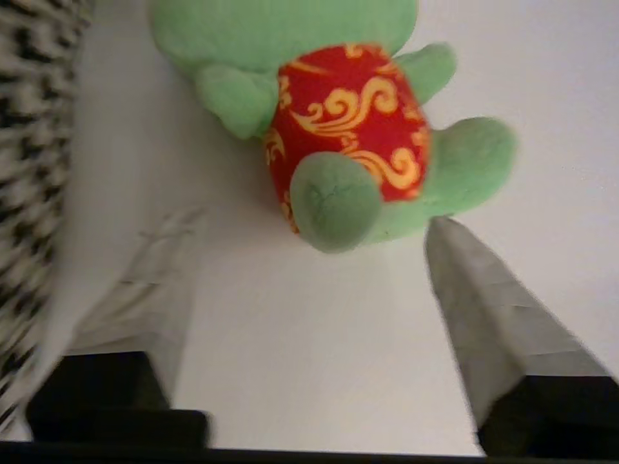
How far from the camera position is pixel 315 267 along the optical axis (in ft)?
0.842

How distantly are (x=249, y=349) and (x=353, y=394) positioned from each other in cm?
6.3

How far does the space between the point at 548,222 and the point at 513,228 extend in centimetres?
2.8

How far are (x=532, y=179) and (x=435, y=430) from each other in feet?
0.620

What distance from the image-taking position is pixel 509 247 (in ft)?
0.967

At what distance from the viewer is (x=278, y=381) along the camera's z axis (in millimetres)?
228

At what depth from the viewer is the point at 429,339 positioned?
0.256 meters

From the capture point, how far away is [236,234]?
0.824ft

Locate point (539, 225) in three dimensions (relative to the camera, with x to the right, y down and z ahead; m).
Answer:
(0.161, -0.005, 0.305)

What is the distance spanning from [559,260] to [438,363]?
0.123 metres

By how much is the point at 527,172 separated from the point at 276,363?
224mm

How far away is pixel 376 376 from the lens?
241mm

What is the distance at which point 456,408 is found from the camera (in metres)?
0.244

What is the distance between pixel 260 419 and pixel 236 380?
0.024 metres

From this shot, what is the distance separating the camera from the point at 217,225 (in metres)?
0.249

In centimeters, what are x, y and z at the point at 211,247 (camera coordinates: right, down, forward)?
(-5.9, 0.9, 24.5)

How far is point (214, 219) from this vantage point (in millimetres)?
249

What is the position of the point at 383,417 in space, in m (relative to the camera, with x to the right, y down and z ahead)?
(0.041, 0.104, 0.234)
